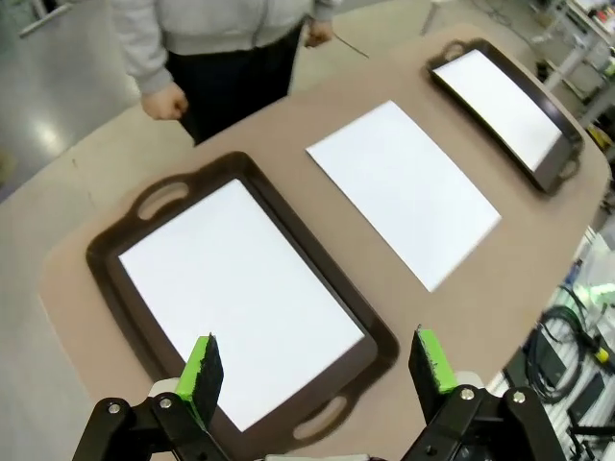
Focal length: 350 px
<question>Compute the depth of the spot at pixel x=173, y=183 in camera coordinates.
[A] 104.8 cm
[B] 50.0 cm</question>
<answer>B</answer>
<question>Does the spot at pixel x=386, y=369 lie beyond 60 cm of the camera?
[A] No
[B] Yes</question>
<answer>A</answer>
<question>Of the spot at pixel x=547, y=53 and the spot at pixel x=159, y=155, which is a longer way from the camera?
[A] the spot at pixel x=159, y=155
[B] the spot at pixel x=547, y=53</question>
<answer>B</answer>
